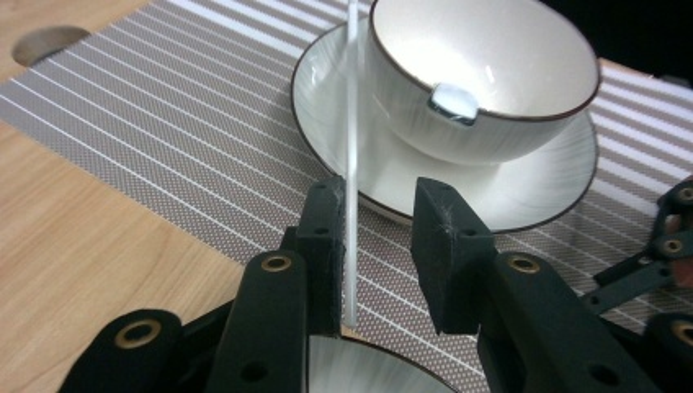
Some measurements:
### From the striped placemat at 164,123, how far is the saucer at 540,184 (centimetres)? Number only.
22.6

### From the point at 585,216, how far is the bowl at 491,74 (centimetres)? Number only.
10.2

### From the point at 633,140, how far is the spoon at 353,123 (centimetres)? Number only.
21.3

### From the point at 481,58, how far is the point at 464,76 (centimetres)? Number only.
1.4

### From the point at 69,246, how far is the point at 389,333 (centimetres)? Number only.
15.8

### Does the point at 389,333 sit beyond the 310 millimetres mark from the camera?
No.

